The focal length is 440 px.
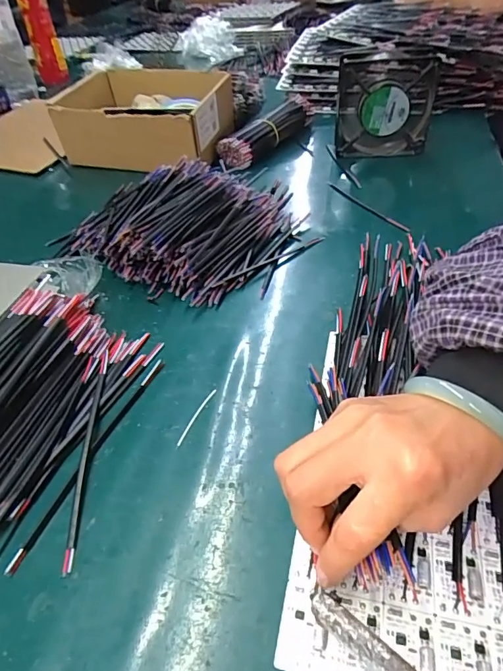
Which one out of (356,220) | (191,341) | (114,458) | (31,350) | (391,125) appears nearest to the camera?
(114,458)

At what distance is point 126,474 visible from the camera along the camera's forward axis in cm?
30.0

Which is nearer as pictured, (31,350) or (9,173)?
(31,350)

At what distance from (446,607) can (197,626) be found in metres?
0.131

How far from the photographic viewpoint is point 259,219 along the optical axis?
492 mm

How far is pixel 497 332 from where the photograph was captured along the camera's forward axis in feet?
0.801

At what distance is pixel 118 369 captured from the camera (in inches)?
14.41

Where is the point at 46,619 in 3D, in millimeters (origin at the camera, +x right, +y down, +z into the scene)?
(-112, 155, 239)

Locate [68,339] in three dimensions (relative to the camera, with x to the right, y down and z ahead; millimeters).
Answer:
(-151, 3, 361)

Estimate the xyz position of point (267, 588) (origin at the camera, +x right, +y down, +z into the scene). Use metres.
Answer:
(0.009, 0.140, 0.243)

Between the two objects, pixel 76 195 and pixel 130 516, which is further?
pixel 76 195

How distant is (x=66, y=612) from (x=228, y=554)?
93 millimetres

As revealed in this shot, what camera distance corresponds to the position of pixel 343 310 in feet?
1.309

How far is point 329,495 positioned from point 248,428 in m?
0.109

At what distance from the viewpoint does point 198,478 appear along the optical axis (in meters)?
0.293

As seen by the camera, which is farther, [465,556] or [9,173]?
[9,173]

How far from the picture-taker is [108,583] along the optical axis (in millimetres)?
251

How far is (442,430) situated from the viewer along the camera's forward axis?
21.5 cm

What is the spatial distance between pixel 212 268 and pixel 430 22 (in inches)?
23.63

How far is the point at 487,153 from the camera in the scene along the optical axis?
0.610m

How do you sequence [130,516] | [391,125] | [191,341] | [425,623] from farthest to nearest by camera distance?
[391,125]
[191,341]
[130,516]
[425,623]

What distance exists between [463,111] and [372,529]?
0.704 metres

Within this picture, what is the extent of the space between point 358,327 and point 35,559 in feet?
0.928
